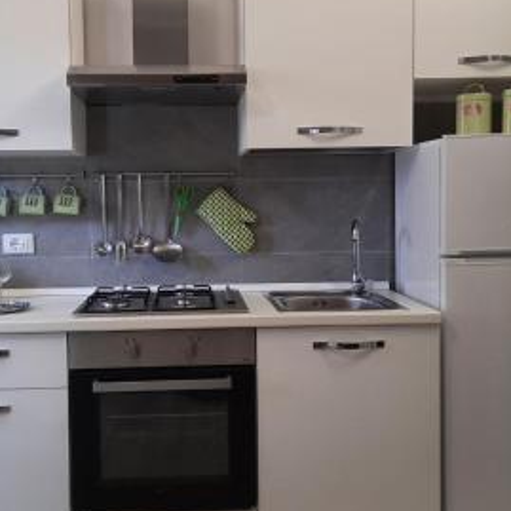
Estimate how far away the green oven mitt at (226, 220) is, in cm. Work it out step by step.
Edge pixels: (203, 199), (255, 245)
Actual span ≈ 28.0 cm
Span in the image = √((255 - 203)² + (245 - 199)²) = 69 px
Focal length ≈ 610 px
Distance from the camera = focal length · actual span / span in the image = 610 · 28.0 / 69 = 247.5 cm
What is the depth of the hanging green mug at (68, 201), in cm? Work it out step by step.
Edge pixels: (67, 182), (67, 216)
Actual span ≈ 13.1 cm
Span in the image = 216 - 182 = 34 px
Distance from the camera = focal length · actual span / span in the image = 610 · 13.1 / 34 = 235.0 cm
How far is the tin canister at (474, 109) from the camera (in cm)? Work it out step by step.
Edge pixels: (474, 83), (474, 135)
Actual span ≈ 17.5 cm
Span in the image = 135 - 83 = 52 px
Distance from the camera = focal length · actual span / span in the image = 610 · 17.5 / 52 = 205.3 cm
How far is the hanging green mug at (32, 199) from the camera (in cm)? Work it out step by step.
Edge pixels: (35, 177), (34, 216)
Actual span ≈ 15.0 cm
Span in the image = √((35 - 34)² + (216 - 177)²) = 39 px
Distance from the camera = focal length · actual span / span in the image = 610 · 15.0 / 39 = 234.6 cm
